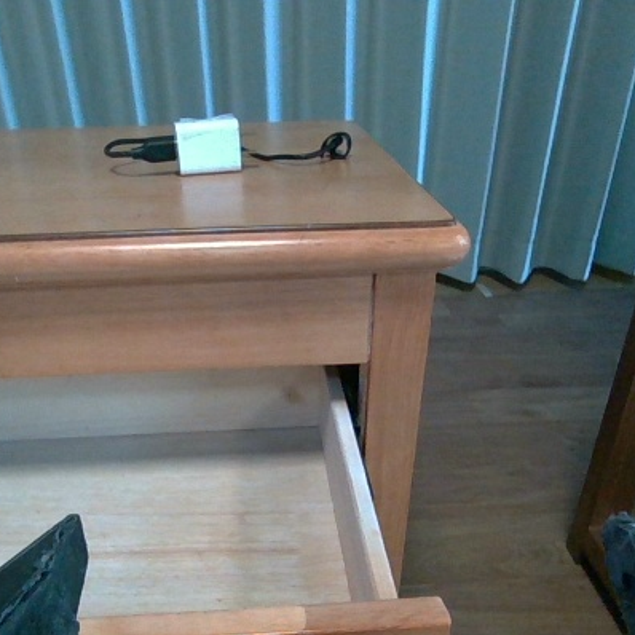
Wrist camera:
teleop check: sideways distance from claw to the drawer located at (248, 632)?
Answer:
Roughly 0.8 inches to the left.
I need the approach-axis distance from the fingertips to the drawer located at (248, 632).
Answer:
That'd be 3.2 inches.
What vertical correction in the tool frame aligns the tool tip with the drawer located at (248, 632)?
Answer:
Should be 5.0 inches down.
